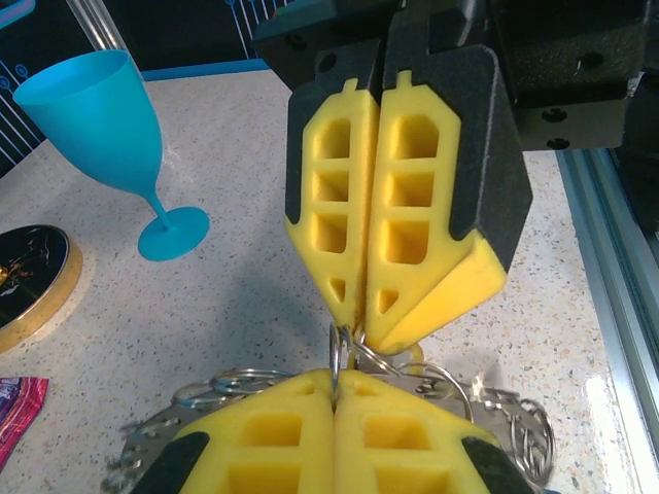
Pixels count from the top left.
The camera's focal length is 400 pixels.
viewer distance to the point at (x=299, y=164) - 108 mm
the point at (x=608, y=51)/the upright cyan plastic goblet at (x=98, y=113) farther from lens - the upright cyan plastic goblet at (x=98, y=113)
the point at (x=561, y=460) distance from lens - 214 mm
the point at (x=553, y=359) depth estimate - 251 mm
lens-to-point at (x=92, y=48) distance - 702 mm
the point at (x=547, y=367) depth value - 248 mm
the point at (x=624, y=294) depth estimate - 275 mm
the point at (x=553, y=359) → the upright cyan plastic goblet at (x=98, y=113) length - 342 mm
